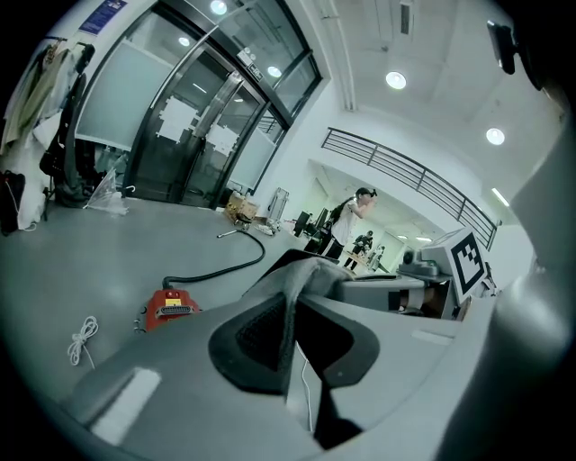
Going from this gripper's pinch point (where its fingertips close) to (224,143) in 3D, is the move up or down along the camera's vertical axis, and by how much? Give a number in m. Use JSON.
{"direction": "up", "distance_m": 1.583}

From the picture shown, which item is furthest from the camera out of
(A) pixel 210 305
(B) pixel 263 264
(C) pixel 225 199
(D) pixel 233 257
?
(C) pixel 225 199

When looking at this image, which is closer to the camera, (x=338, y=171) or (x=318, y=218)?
(x=338, y=171)

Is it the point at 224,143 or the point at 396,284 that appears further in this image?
the point at 224,143

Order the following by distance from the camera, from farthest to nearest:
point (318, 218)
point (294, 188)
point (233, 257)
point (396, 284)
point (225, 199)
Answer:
1. point (318, 218)
2. point (294, 188)
3. point (225, 199)
4. point (233, 257)
5. point (396, 284)

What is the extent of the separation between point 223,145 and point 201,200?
111.6 centimetres

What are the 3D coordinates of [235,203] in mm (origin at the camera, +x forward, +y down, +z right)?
(2701, -503, -1095)

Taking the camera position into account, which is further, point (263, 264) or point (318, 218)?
point (318, 218)

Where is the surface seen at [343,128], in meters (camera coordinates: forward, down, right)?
(3.743, -3.324, 1.839)

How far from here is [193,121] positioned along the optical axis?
146.6cm

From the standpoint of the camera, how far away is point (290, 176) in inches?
148.79

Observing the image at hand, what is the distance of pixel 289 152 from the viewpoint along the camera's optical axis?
10.410 ft

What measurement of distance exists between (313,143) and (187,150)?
11.263 ft

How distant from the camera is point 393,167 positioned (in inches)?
123.11

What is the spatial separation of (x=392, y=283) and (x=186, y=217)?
2.376 m

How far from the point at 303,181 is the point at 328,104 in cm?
259.0

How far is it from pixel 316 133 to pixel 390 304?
15.013 ft

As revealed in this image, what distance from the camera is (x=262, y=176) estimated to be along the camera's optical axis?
329.9 centimetres

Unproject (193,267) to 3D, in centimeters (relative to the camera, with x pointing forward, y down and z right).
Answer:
(109.2, 37.2, -88.5)

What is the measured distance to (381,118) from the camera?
321.2cm

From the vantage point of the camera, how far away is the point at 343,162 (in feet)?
11.899

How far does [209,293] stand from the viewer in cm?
95.7

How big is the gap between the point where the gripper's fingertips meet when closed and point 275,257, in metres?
2.225

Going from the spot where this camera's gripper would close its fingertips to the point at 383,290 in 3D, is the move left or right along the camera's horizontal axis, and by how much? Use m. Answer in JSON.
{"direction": "right", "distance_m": 0.088}

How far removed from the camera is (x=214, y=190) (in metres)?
2.484

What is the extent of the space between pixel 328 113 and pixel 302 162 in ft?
5.953

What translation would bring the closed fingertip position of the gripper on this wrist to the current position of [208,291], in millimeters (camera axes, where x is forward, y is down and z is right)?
(863, 471, -667)
